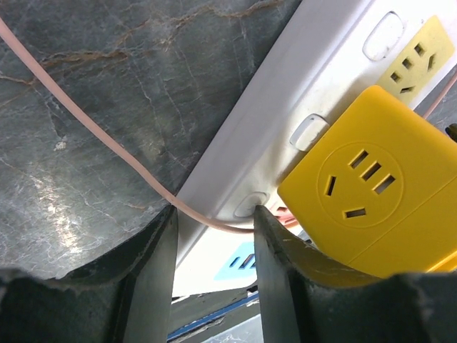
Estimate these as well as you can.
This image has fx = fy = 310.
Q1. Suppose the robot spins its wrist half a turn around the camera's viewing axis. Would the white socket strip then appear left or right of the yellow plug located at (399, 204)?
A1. right

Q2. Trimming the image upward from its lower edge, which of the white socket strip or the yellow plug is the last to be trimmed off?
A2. the white socket strip

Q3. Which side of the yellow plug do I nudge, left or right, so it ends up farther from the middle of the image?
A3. left

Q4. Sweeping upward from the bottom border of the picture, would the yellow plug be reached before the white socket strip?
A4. yes

